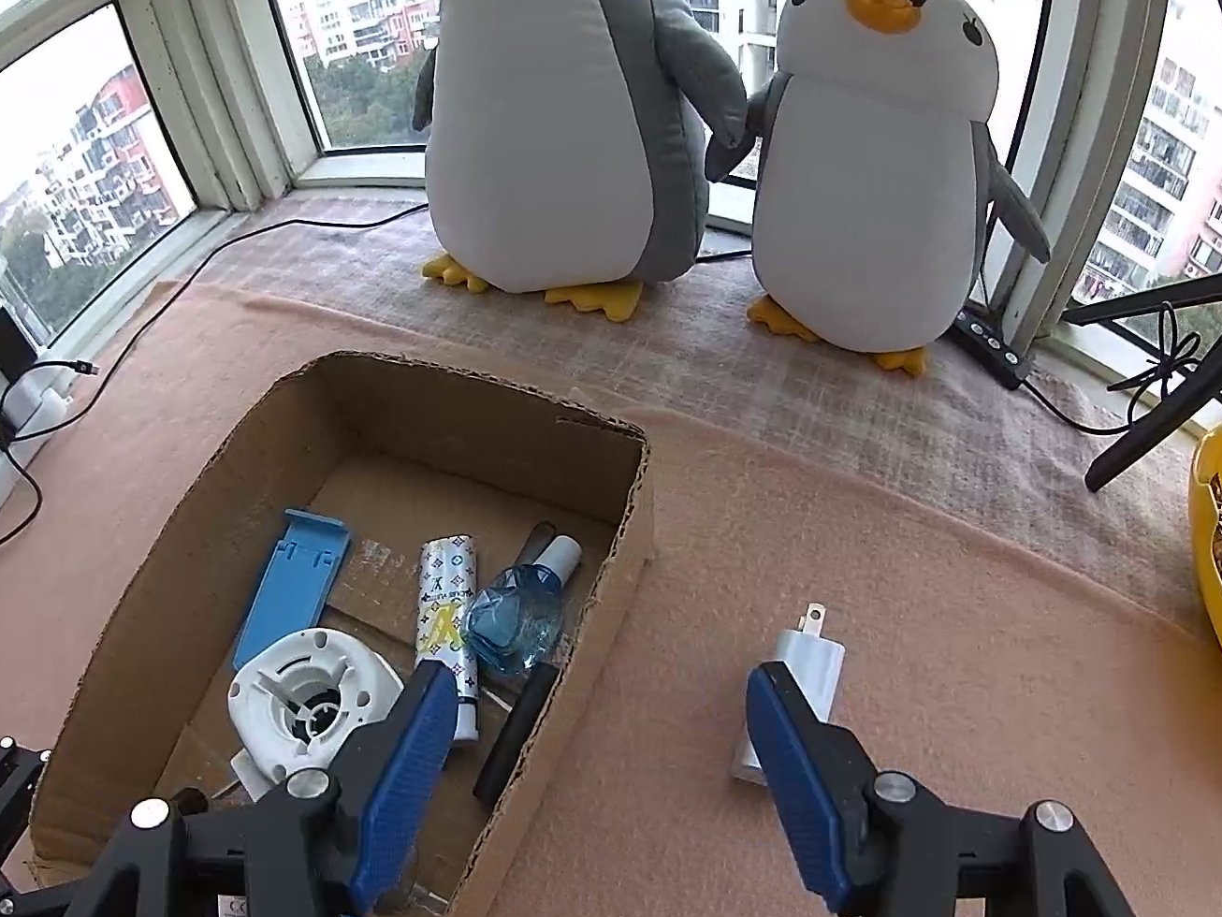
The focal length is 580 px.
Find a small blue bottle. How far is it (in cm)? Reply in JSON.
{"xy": [511, 626], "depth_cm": 19.4}
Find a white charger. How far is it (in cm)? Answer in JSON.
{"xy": [812, 656], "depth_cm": 17.2}
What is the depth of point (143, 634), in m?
0.177
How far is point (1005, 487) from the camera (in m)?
0.236
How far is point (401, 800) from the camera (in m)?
0.080
